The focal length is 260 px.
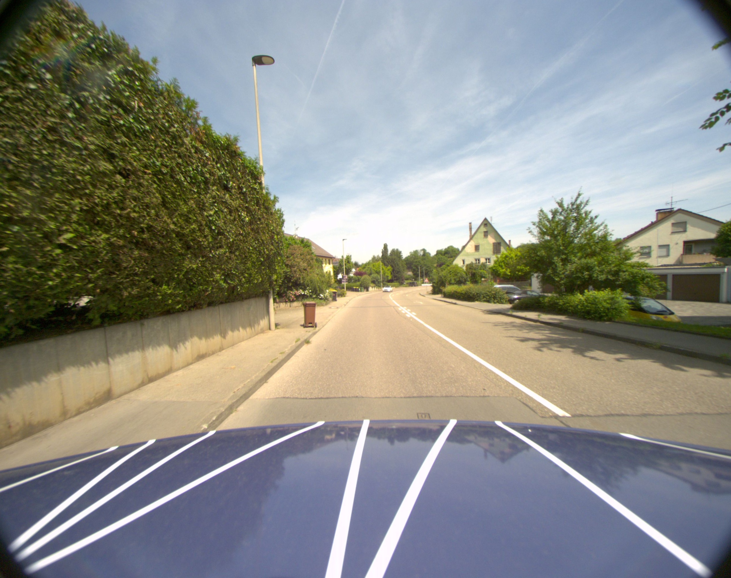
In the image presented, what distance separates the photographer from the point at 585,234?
36.4 feet

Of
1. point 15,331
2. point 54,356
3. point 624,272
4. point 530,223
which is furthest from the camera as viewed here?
point 530,223

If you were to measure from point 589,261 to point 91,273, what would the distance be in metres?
13.3

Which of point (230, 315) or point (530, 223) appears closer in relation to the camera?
point (230, 315)

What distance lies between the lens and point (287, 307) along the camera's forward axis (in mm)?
19983

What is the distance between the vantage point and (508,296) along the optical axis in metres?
19.5

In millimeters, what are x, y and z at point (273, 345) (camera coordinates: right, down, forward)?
(-2519, 1445, 6915)

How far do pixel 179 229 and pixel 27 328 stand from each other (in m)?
2.01

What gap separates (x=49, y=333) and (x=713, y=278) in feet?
105

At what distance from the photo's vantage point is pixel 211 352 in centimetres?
535

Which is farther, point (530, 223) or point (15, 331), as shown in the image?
point (530, 223)

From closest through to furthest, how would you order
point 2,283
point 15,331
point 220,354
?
point 2,283
point 15,331
point 220,354

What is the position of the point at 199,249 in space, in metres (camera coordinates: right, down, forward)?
(-2.87, -0.72, 4.41)

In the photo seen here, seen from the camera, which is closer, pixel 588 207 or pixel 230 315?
pixel 230 315

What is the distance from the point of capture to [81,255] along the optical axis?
263cm

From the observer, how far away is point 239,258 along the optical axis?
18.8 ft

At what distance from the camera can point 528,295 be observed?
12.8 meters

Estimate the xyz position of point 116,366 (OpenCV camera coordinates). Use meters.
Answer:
(-3.23, 0.96, 3.30)

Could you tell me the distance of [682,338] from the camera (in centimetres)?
568

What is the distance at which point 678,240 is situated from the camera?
3101 centimetres

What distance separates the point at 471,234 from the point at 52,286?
159ft

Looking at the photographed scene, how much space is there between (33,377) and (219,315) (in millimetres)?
3168

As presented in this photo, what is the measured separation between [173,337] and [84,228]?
221cm
